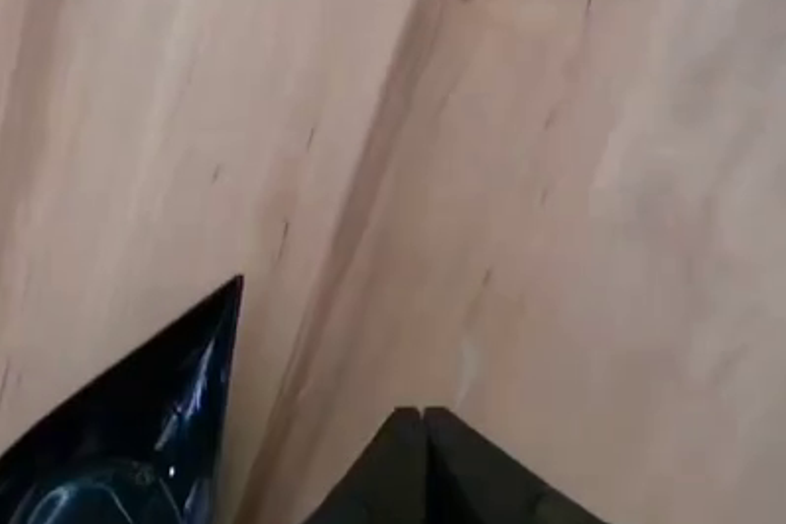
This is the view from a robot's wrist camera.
### The glossy black teardrop-shaped mini plate at pixel (93, 493) - right of the hand or not? True or false?
false

### Please estimate how far the glossy black teardrop-shaped mini plate at pixel (93, 493) lies ahead of the gripper tips along its pointing axis.
0.007 m

### wrist view, how much up or down to line the jaws with the glossy black teardrop-shaped mini plate at pixel (93, 493)?
down: 0.016 m

